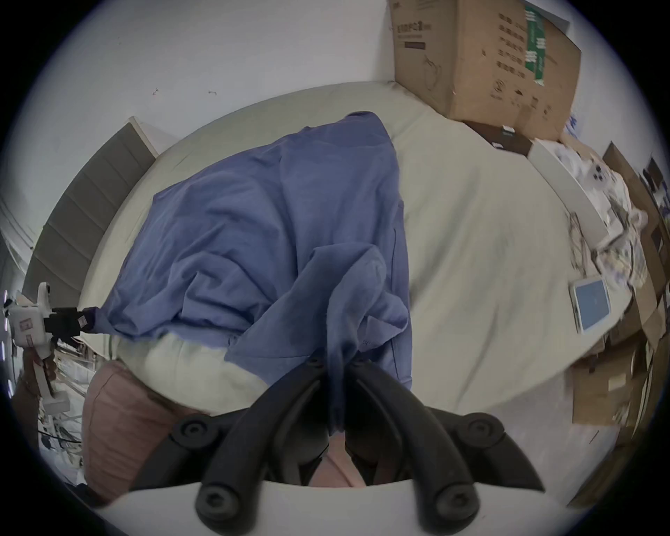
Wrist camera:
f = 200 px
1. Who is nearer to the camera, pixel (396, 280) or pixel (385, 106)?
Looks like pixel (396, 280).
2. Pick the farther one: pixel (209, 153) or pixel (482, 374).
Pixel (209, 153), it's more distant.
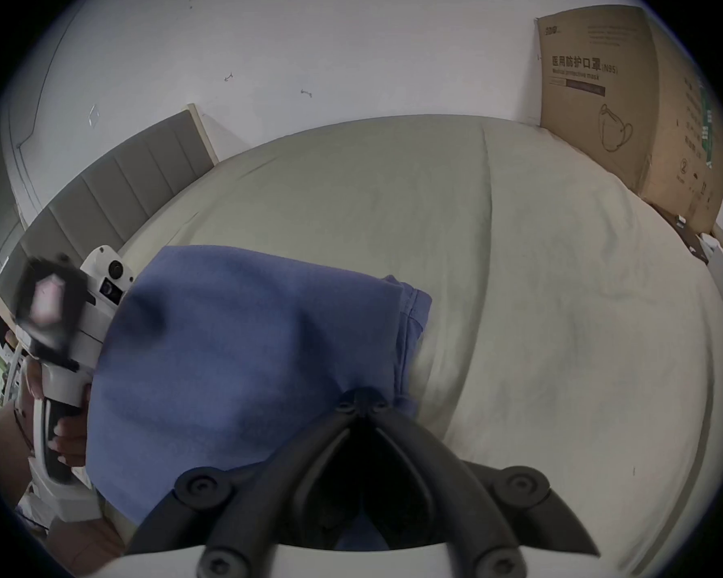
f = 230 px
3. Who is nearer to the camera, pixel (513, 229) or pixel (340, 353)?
Looks like pixel (340, 353).
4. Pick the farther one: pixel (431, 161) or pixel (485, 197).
Pixel (431, 161), it's more distant.
